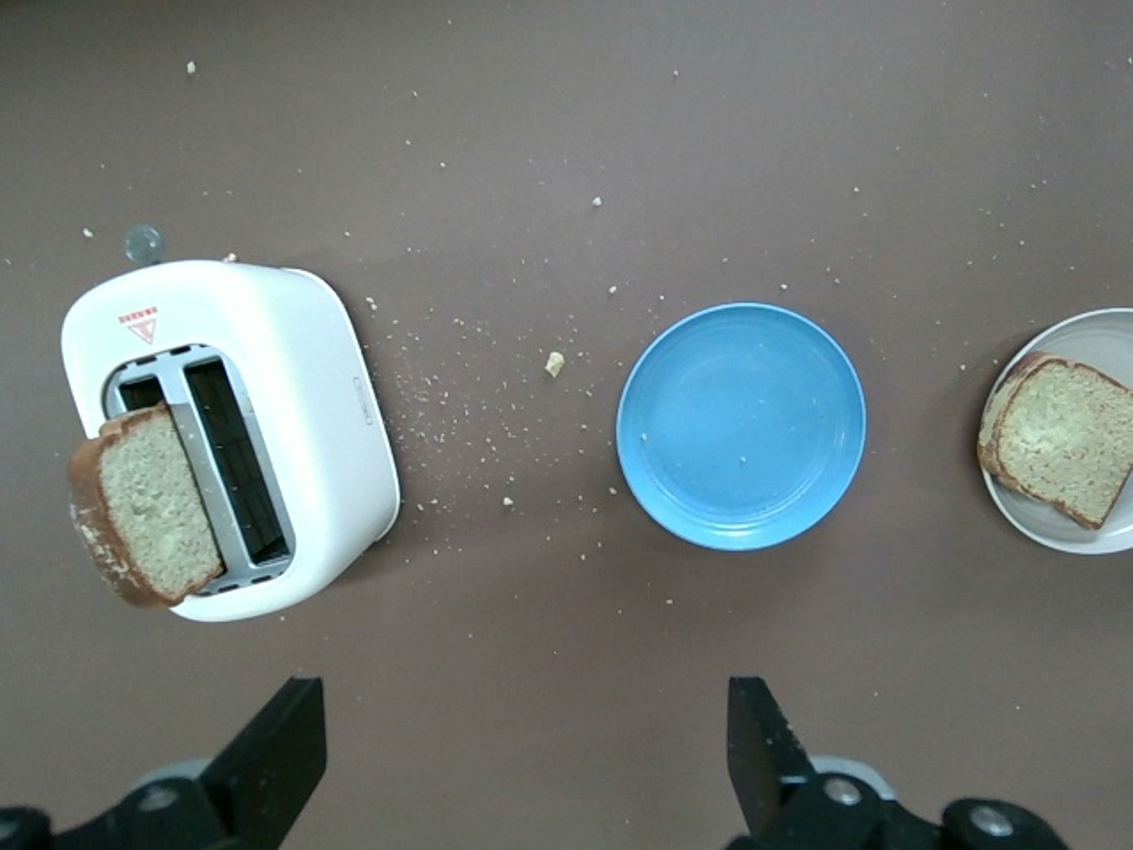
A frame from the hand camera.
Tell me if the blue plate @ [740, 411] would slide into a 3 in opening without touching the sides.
no
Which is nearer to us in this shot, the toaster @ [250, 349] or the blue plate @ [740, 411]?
the toaster
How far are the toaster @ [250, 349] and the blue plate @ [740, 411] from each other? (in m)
roughly 0.363 m
